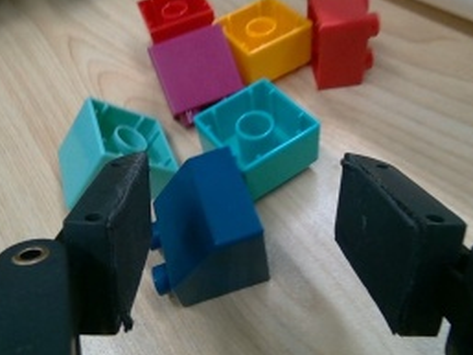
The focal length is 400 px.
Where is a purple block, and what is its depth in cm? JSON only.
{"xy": [196, 67], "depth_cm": 15.9}
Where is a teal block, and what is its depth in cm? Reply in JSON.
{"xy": [258, 124], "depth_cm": 14.4}
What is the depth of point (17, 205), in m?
0.162
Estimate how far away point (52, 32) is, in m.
0.243
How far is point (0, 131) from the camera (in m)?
0.193
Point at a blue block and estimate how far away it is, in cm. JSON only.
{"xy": [208, 238], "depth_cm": 10.3}
